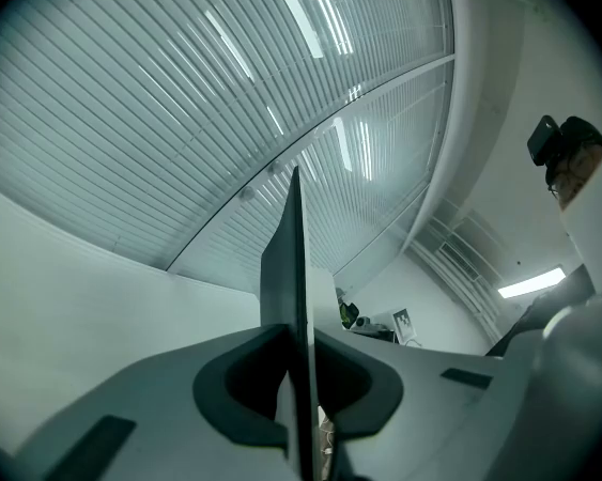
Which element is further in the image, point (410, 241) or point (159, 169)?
point (410, 241)

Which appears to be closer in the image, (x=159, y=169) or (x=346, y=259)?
(x=159, y=169)

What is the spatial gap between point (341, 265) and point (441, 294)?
3.54 meters

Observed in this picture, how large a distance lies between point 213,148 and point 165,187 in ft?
0.47

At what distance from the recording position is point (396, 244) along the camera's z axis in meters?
2.49

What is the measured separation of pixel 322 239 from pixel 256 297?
48.0 cm

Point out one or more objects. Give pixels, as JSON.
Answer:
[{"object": "dark cover", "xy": [293, 265]}]

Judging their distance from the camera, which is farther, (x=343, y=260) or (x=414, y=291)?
(x=414, y=291)

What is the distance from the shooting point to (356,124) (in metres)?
0.51

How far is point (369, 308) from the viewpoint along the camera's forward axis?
3.36 m

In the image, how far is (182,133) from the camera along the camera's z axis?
0.25 m

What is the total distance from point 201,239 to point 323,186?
0.48 m

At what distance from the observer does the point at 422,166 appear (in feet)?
3.74

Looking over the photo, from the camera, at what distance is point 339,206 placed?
2.591ft

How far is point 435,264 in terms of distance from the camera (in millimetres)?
3002

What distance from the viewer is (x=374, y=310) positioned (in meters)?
3.31

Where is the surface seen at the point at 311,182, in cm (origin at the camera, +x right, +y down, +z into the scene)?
(4.0, -21.4, 57.4)

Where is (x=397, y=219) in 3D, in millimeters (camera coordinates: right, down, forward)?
(1011, -226, 1567)
